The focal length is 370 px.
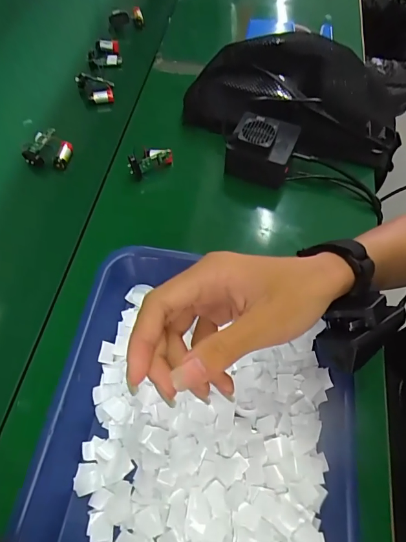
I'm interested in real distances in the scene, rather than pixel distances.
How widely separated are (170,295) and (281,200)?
31.2 centimetres

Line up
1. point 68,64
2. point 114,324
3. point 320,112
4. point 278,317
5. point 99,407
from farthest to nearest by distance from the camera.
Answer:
point 68,64 > point 320,112 > point 114,324 > point 99,407 > point 278,317

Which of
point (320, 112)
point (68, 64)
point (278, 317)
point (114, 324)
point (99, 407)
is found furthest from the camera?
point (68, 64)

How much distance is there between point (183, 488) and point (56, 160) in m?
0.404

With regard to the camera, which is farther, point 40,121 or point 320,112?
point 40,121

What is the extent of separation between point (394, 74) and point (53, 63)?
2.773 ft

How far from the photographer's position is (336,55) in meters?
0.523

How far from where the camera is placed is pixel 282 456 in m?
0.305

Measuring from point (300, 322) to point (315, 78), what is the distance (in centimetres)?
45.4

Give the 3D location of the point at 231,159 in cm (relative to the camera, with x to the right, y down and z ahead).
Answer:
(3.5, -13.8, 45.1)

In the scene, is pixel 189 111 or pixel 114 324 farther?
pixel 189 111

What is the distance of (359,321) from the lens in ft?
0.818

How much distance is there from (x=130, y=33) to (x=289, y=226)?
481 millimetres

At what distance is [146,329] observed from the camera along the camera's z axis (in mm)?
200

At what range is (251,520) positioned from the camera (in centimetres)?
28.5

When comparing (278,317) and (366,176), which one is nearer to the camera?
(278,317)

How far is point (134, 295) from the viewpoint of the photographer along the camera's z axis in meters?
0.384

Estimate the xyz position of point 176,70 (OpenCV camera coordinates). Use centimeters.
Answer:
(-4.3, -33.2, 60.3)

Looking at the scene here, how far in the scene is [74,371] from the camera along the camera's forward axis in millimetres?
322

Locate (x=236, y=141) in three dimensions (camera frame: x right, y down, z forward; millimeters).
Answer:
(40, -152, 432)

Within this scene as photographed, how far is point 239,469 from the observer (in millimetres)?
304

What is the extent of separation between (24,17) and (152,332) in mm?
543

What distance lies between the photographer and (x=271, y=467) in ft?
0.984
